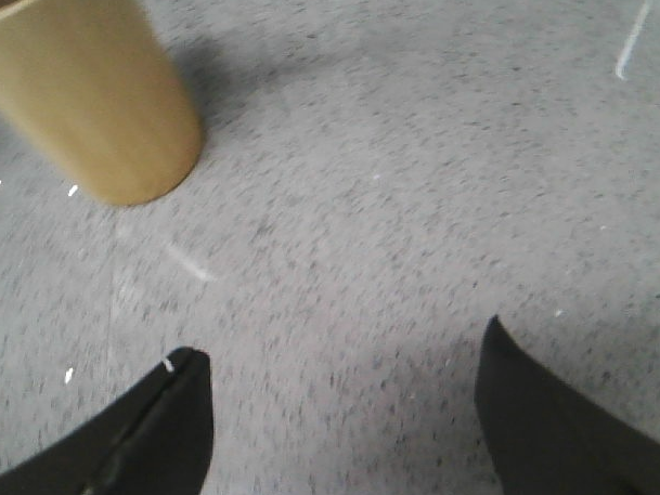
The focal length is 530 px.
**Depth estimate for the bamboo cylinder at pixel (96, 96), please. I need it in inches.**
about 9.3 inches

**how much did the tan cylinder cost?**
there's no way to tell its price from the photo.

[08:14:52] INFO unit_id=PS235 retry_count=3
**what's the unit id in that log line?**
the unit id is PS235.

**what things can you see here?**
a tan cylinder, two dark gripper fingers, a grey speckled surface

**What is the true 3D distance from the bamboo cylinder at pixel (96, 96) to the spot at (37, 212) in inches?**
about 4.6 inches

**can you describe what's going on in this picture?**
a tan, cup-like cylinder stands on a grey speckled surface in the upper left, partly cut off by the edge of the photo. two dark gripper fingers poke in from the bottom, with nothing held between them. the surface has a few pale marks on it.

